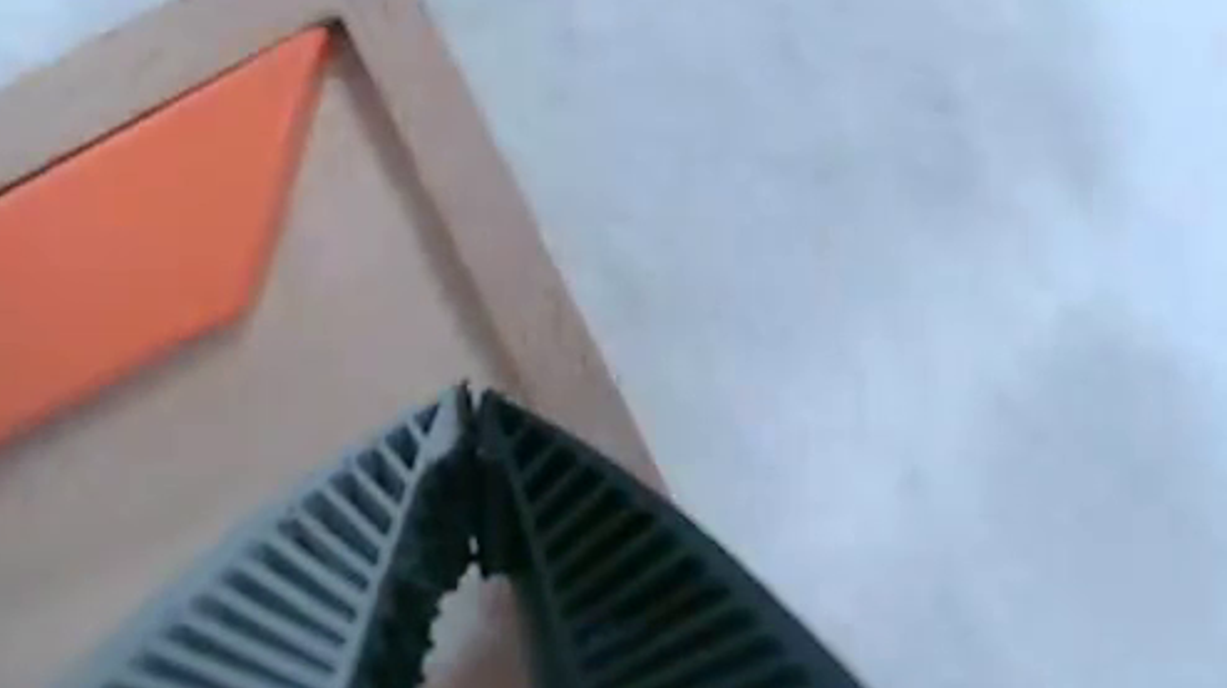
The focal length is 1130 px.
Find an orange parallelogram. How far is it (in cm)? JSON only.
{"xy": [130, 249], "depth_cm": 12.3}
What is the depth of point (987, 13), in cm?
12.7
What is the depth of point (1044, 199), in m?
0.13
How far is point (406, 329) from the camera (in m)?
0.13
